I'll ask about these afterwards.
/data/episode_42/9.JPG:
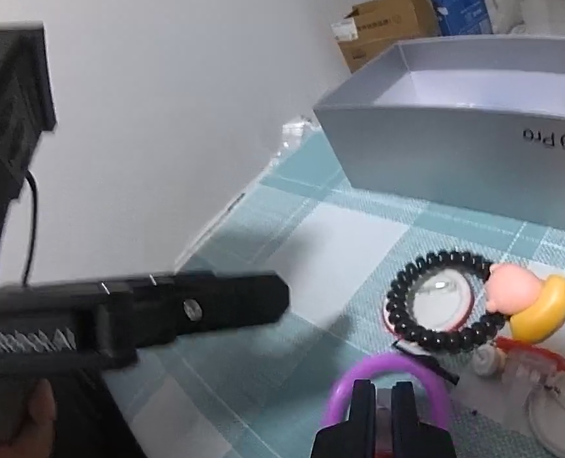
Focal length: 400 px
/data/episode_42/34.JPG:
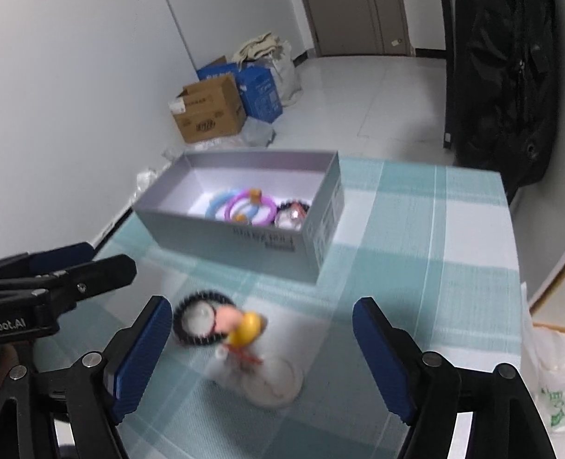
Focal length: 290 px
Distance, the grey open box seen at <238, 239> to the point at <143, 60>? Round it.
Approx. 114 centimetres
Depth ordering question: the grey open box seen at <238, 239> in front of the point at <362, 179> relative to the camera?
Yes
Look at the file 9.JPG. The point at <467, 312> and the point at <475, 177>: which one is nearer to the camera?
The point at <467, 312>
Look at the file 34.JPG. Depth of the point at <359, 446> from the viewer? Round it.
Approx. 13 centimetres
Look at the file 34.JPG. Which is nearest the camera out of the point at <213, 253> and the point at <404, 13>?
The point at <213, 253>
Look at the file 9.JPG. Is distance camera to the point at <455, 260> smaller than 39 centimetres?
Yes
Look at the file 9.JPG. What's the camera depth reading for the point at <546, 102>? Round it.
Approx. 20 centimetres
